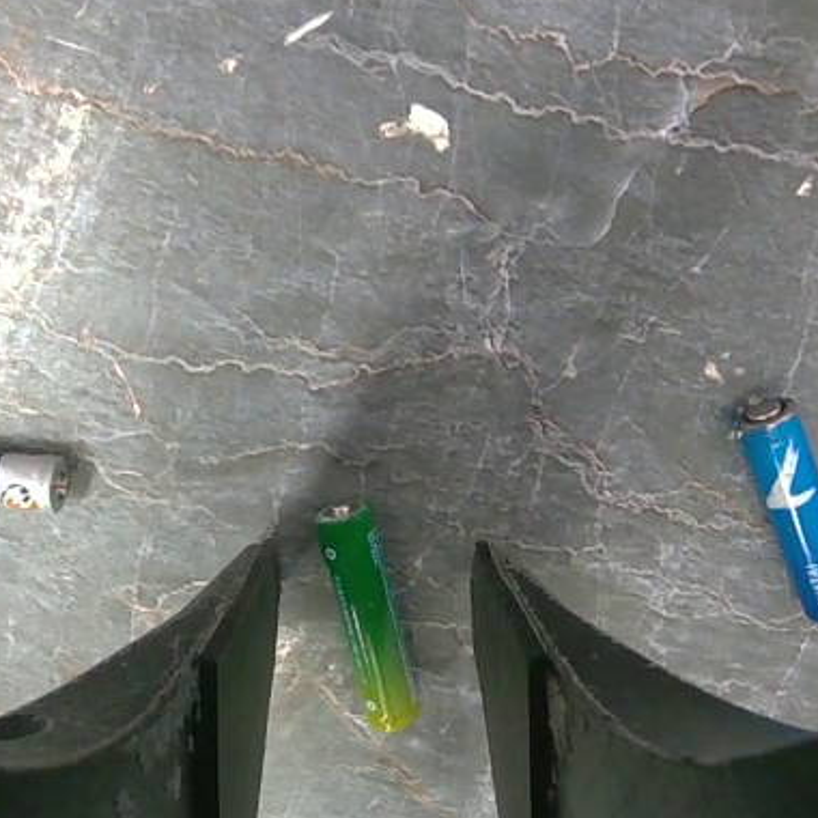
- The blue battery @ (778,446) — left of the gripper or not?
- No.
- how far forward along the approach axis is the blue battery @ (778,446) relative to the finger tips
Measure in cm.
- Approximately 0.9 cm.
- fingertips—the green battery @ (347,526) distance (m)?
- Approximately 0.009 m.
